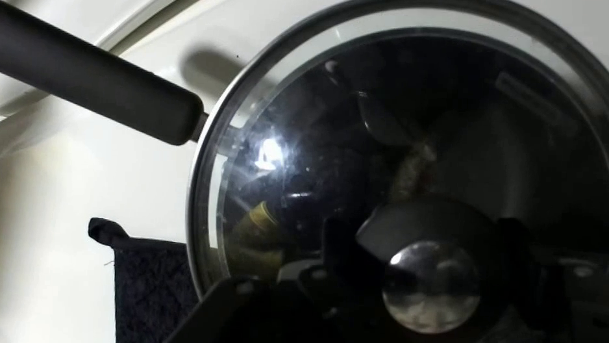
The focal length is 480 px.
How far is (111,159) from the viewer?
1.177 ft

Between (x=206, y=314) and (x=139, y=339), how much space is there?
29.6 cm

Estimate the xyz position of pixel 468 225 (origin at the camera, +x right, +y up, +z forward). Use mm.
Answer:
(48, -16, 136)

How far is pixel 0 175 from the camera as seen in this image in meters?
0.37

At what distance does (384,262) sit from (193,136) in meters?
0.13

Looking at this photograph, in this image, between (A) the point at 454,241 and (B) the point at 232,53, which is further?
(B) the point at 232,53

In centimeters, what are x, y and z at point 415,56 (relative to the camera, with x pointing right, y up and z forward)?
(4.4, 4.5, 18.6)

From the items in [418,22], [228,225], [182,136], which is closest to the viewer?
[418,22]

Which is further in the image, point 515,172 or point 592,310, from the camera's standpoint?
point 515,172

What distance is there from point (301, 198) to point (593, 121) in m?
0.12

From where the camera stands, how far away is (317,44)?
0.626ft

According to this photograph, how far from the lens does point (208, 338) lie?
0.10m

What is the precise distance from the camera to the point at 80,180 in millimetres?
364

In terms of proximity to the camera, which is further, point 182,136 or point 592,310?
point 182,136

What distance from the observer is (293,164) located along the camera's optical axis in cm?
19.5

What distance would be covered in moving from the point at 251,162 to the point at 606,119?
0.14 meters

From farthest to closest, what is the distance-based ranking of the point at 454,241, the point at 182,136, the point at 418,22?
the point at 182,136 → the point at 418,22 → the point at 454,241

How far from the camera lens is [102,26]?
373 millimetres

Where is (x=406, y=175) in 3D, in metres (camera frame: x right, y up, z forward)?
(0.041, -0.002, 0.188)

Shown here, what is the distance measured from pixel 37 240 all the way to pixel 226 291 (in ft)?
1.04

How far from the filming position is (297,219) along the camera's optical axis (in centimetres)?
19.6

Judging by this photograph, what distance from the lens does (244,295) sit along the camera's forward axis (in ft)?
0.37

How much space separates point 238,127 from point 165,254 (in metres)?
0.19
